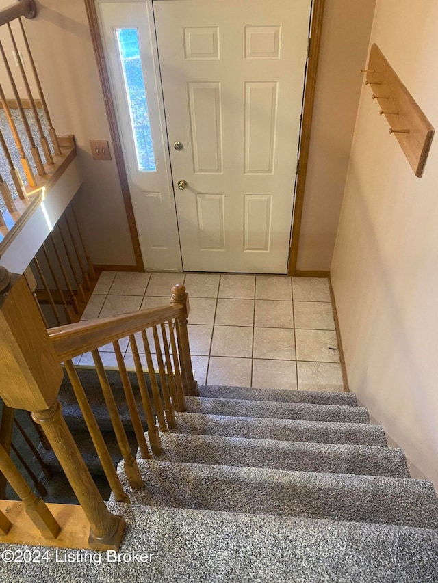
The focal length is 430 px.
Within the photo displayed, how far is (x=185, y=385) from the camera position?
7.80 feet

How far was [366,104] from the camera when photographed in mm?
2602

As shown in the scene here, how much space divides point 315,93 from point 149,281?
1.93 meters

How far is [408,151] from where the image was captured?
1694 mm

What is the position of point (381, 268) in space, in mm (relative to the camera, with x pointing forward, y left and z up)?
(2092, -789, 113)

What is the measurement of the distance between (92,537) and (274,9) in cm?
275

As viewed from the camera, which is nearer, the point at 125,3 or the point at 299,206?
the point at 125,3

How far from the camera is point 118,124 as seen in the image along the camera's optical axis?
2.99 meters

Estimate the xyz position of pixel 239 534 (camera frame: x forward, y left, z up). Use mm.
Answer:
(1110, -54, -627)

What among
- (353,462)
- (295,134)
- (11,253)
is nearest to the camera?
(353,462)

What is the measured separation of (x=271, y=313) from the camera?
3373 millimetres

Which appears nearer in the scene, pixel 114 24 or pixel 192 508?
pixel 192 508

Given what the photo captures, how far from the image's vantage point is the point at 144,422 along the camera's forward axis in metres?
2.72

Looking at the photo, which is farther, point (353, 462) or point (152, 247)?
point (152, 247)

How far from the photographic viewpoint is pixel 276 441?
1.77m

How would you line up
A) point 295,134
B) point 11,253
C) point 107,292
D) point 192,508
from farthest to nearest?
point 107,292
point 295,134
point 11,253
point 192,508

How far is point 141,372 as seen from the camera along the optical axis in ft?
4.62

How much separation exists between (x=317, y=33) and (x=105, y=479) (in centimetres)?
306

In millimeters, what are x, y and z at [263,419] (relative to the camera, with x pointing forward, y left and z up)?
(1996, -204, -596)

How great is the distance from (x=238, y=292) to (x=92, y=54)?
1.98 m

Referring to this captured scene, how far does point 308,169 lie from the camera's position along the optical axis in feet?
10.2

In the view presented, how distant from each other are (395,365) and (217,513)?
1.05 meters

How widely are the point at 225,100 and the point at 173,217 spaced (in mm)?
973
